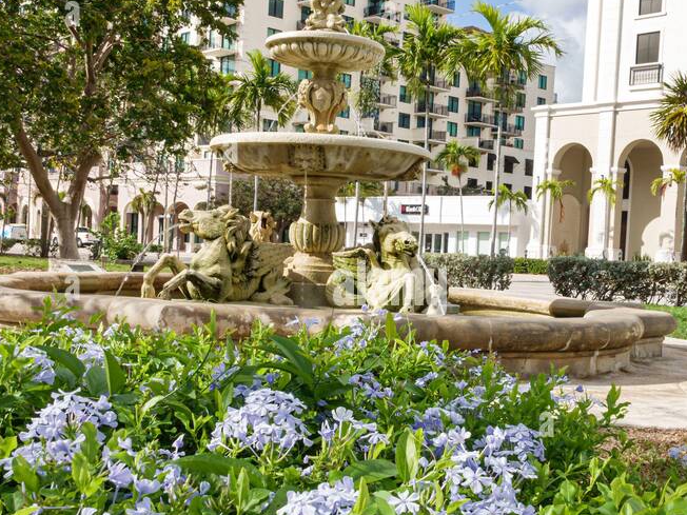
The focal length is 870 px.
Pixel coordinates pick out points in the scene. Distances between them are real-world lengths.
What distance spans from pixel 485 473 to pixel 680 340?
11.1 m

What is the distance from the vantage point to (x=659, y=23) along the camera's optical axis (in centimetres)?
4093

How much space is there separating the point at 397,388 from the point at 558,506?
93 cm

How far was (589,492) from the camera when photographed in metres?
1.76

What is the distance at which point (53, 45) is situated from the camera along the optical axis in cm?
2017

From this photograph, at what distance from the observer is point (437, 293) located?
8108mm

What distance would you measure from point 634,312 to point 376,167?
301 centimetres

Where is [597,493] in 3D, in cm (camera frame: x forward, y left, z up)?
(178, -54, -50)

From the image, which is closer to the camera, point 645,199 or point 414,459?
point 414,459

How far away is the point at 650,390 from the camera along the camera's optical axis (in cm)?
729

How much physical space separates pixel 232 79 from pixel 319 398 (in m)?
34.7

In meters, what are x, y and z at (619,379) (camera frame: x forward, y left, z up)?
(7.70, -2.50, -1.11)

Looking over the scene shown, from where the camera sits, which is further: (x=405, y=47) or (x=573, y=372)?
(x=405, y=47)

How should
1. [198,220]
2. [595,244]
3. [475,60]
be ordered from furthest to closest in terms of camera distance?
[595,244] > [475,60] > [198,220]

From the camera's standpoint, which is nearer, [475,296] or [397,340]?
[397,340]

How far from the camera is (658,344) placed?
9.43 meters

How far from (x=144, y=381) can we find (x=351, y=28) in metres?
34.2

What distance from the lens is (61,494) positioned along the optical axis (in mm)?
1271

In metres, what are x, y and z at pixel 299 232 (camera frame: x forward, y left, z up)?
(9.60, 0.47, 0.26)

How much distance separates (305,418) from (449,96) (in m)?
71.6

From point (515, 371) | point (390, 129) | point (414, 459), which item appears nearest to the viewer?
point (414, 459)

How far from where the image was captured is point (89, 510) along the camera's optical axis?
1.14m

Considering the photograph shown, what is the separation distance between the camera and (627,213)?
44.4 meters
